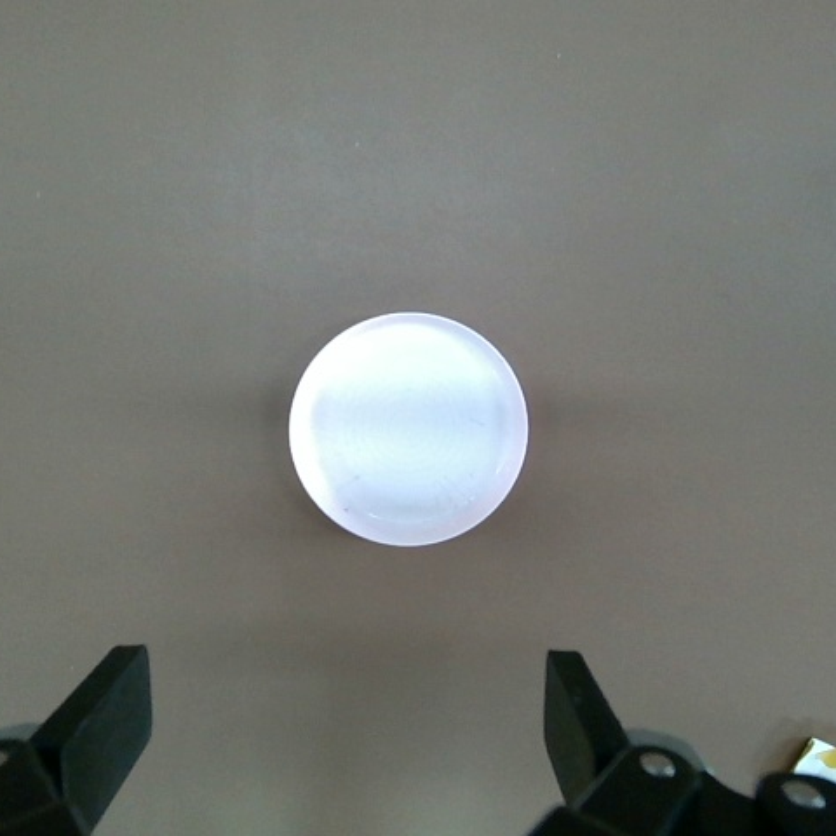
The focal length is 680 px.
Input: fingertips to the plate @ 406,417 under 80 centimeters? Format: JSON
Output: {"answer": true}
